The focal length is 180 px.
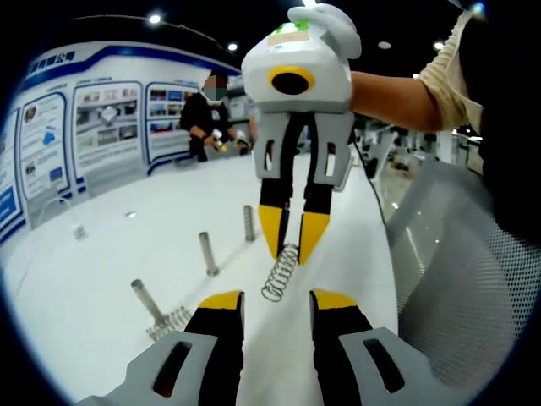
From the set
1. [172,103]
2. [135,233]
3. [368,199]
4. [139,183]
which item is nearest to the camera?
[135,233]

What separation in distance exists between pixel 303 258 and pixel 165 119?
8.167ft

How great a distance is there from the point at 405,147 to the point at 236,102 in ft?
14.463

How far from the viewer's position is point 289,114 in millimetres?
134

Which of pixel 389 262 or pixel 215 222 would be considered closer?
pixel 389 262

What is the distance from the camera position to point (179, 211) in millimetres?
399

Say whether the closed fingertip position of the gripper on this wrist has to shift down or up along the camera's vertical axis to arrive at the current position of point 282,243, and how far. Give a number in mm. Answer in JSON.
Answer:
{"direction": "up", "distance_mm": 28}

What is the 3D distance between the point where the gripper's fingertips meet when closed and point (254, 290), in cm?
8.3

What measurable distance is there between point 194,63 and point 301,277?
10.116ft

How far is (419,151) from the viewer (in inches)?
134.72

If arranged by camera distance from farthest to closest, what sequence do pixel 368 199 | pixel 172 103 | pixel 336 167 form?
1. pixel 172 103
2. pixel 368 199
3. pixel 336 167

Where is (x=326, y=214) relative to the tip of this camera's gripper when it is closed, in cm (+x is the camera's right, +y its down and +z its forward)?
(3.6, -5.3, 1.4)

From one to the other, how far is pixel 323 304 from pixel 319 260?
154 millimetres

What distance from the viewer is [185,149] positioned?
2.222 meters

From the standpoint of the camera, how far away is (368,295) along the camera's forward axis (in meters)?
0.165

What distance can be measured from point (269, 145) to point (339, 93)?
0.072m

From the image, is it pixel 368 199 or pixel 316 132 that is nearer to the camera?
pixel 316 132

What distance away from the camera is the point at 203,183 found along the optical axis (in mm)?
642

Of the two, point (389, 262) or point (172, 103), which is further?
point (172, 103)

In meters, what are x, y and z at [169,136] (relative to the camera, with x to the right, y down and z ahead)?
(-1.365, -0.932, 1.940)

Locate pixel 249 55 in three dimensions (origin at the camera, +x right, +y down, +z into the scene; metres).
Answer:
(-0.014, -0.091, 0.078)

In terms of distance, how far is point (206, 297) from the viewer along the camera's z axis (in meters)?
0.172

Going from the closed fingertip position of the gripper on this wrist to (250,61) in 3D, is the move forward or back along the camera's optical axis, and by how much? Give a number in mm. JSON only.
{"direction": "back", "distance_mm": 37}

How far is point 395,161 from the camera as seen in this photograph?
4070mm

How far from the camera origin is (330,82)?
87mm

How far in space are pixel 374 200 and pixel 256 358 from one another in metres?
0.472

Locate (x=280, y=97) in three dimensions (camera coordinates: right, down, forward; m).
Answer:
(0.005, -0.076, 0.108)
